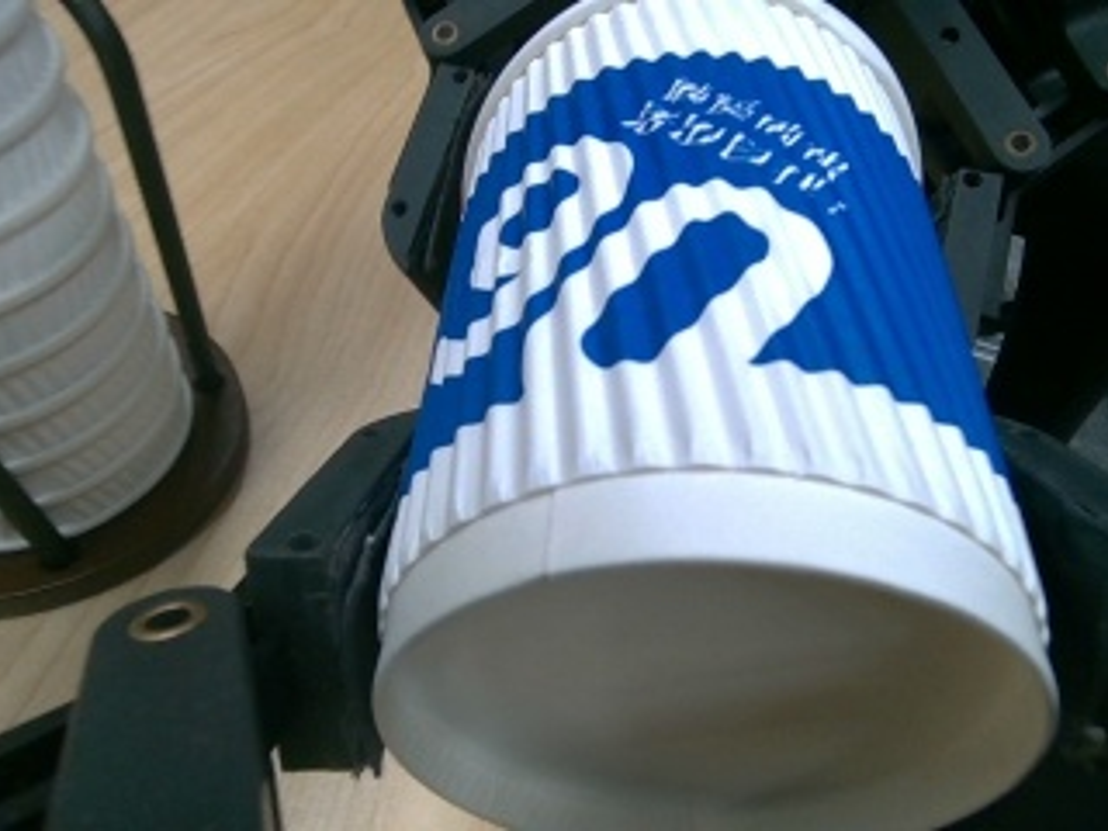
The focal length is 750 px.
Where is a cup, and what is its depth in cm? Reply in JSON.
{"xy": [715, 614], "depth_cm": 5.6}
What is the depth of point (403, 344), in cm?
27.4
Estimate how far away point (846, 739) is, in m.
0.071
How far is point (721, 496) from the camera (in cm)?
5.3
